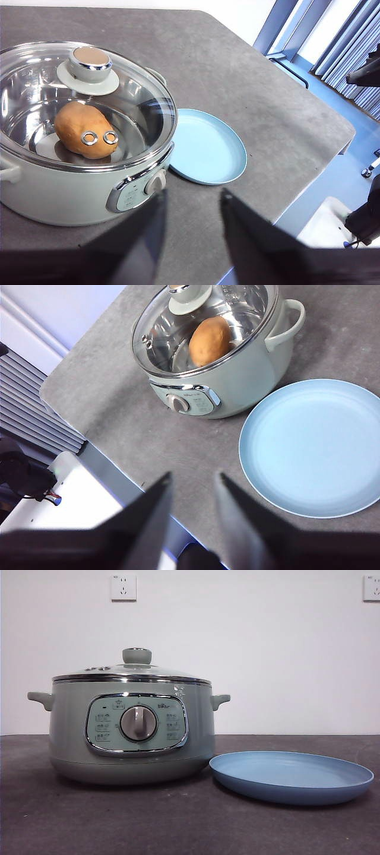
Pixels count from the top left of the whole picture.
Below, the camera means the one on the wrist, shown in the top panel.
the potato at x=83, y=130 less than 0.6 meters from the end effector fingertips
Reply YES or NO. YES
